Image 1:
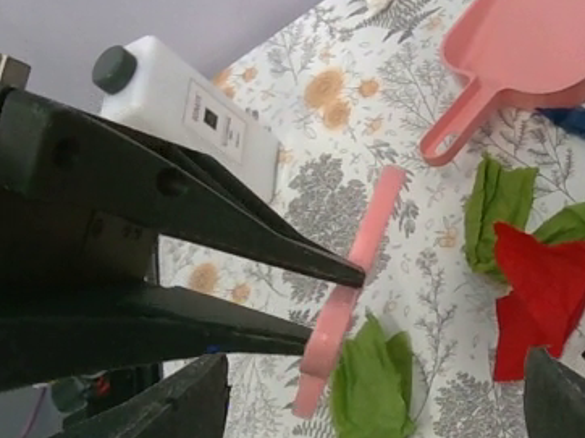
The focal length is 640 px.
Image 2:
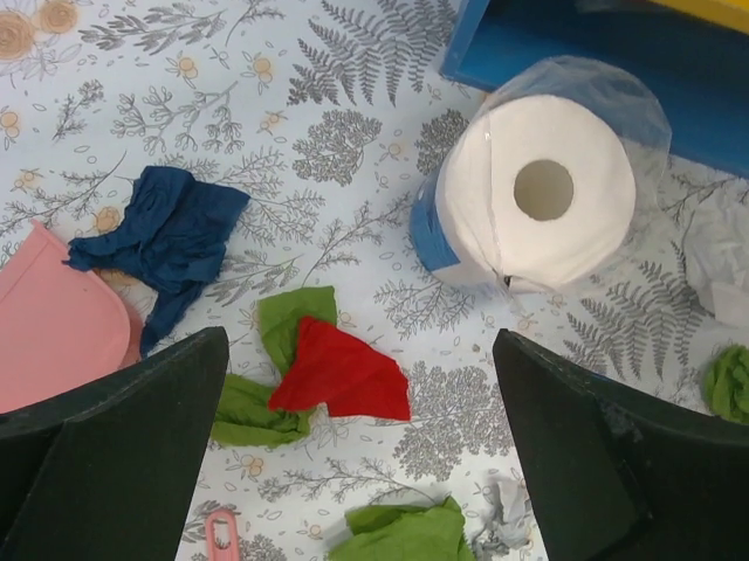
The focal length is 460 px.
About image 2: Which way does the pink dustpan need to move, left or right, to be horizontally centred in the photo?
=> right
